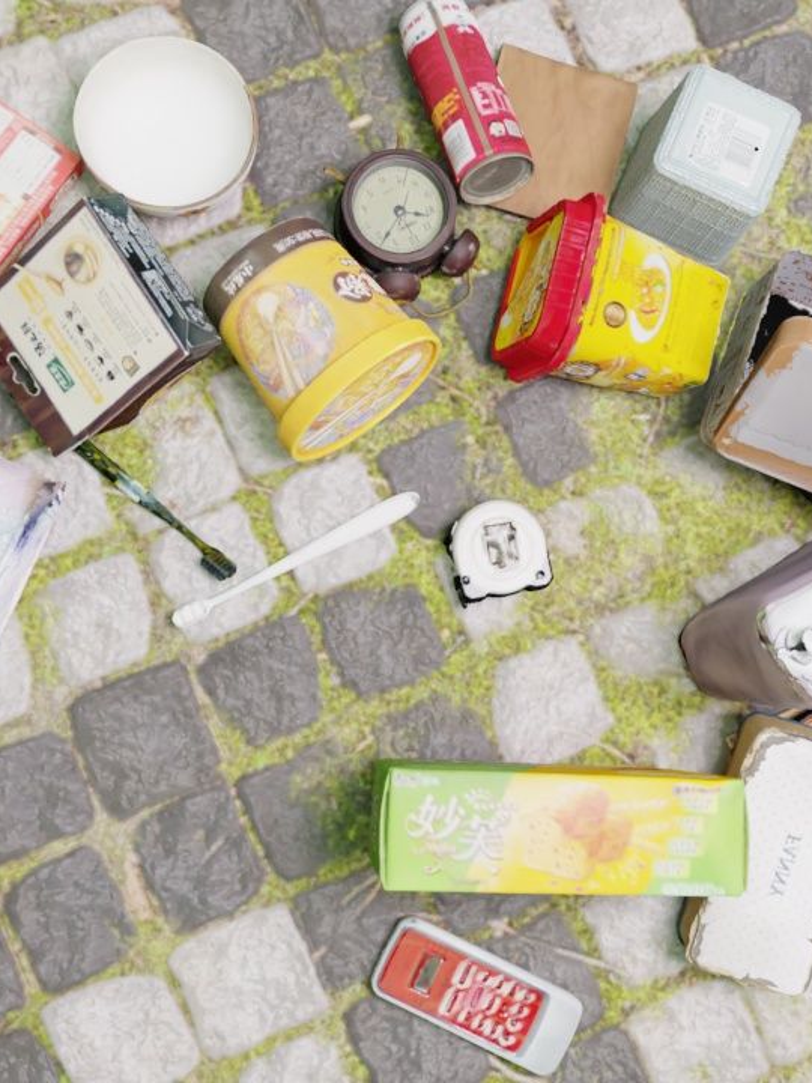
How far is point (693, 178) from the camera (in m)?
0.871
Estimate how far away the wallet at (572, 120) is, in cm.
95.1
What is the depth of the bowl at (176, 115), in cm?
89.2
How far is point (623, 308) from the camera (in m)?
0.847
